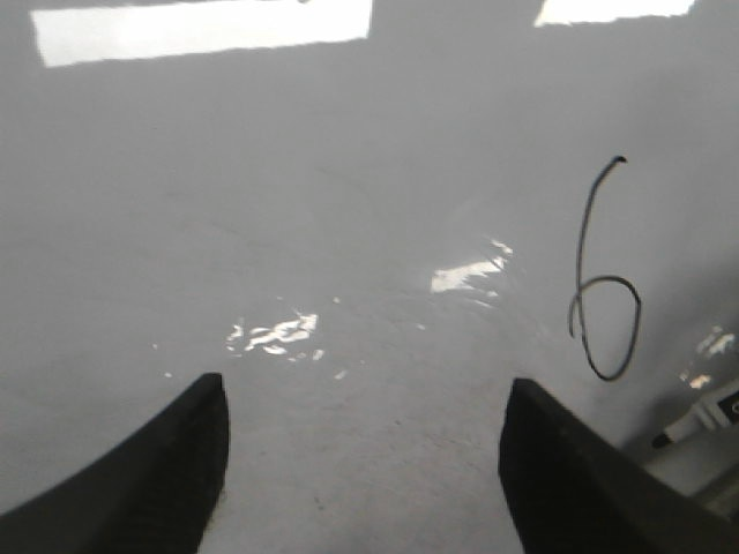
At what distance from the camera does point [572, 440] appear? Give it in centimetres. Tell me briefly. 8.9 cm.
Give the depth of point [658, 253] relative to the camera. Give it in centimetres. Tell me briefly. It's about 29.1 cm away.
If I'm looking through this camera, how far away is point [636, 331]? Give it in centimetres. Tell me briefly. Its depth is about 27.9 cm.
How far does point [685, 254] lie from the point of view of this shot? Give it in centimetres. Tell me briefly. Depth: 29.9 cm.
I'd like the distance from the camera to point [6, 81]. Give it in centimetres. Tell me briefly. That's 17.8 cm.
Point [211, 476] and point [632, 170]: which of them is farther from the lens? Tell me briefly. Point [632, 170] sits farther back.
